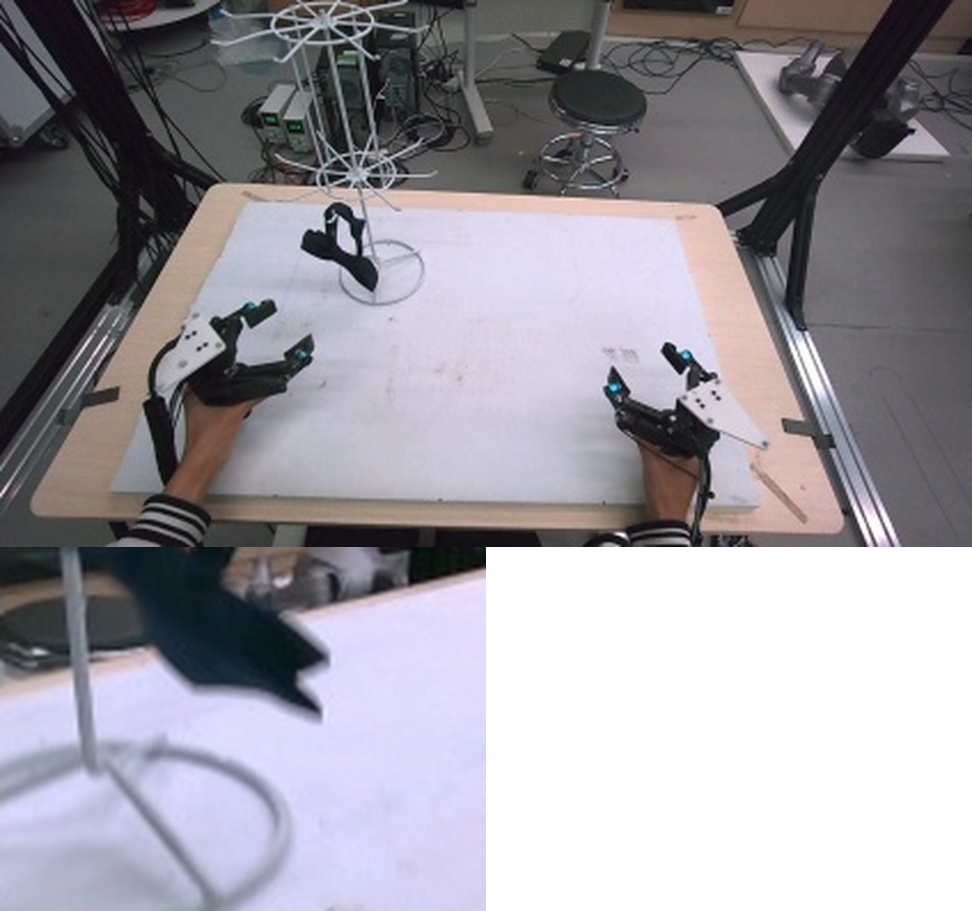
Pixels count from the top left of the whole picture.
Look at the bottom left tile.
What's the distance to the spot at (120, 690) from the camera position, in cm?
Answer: 44.0 cm
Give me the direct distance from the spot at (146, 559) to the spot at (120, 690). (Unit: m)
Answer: 0.271 m
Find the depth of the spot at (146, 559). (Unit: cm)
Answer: 17.4 cm
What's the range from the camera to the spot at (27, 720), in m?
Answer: 0.404 m
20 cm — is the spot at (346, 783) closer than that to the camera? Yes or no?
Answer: no
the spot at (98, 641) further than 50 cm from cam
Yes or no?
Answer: yes
